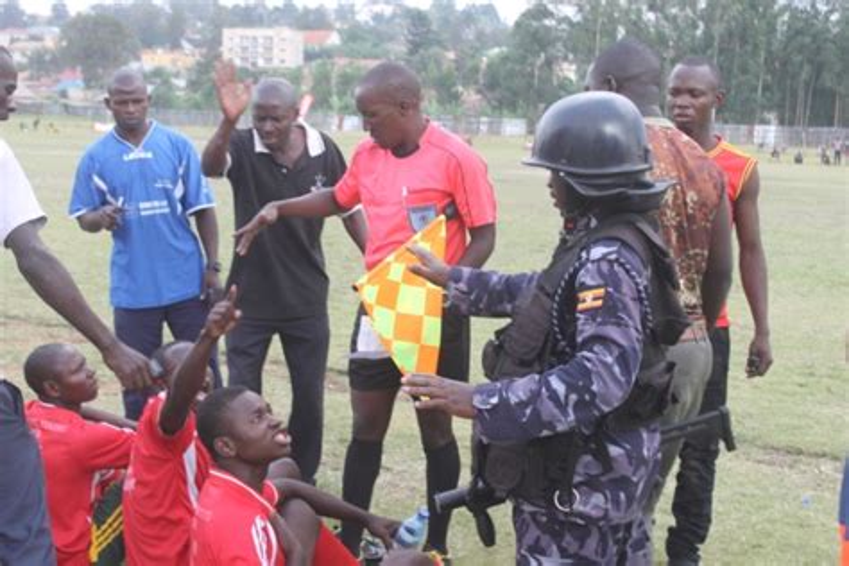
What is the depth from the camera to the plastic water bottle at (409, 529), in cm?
440.2
